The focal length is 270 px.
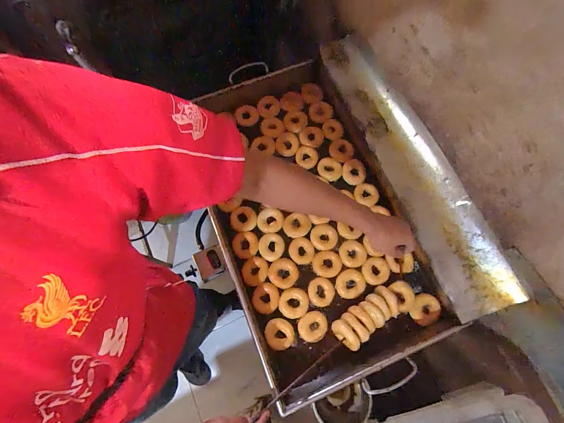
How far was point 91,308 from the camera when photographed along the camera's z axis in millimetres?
260

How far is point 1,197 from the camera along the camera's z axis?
17.8 cm

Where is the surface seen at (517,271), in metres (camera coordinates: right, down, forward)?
(0.504, 0.128, 0.557)

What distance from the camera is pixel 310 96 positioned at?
0.827 metres

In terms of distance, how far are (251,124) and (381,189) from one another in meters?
0.441

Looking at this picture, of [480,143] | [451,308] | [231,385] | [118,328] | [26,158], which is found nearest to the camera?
[26,158]

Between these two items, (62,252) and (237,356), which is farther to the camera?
(237,356)

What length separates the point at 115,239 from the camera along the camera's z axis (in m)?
0.262

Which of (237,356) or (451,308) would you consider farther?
(237,356)

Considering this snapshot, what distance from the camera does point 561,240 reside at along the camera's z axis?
451mm

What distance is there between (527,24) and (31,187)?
2.046ft

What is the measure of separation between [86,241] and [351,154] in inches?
27.61

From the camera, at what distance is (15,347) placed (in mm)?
205

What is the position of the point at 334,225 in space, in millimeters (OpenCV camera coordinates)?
(150, 38, 754)

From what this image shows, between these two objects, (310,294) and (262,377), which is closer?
(310,294)

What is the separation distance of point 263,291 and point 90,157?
580 mm

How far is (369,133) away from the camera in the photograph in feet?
2.469

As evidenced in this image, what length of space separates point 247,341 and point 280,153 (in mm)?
1013

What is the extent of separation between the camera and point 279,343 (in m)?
0.670

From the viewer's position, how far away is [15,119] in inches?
6.96

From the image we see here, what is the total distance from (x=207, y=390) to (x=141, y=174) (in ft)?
4.621

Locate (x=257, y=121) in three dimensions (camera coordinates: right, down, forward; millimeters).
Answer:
(-72, -279, 849)

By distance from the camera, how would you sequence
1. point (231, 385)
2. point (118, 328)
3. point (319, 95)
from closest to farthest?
point (118, 328) → point (319, 95) → point (231, 385)
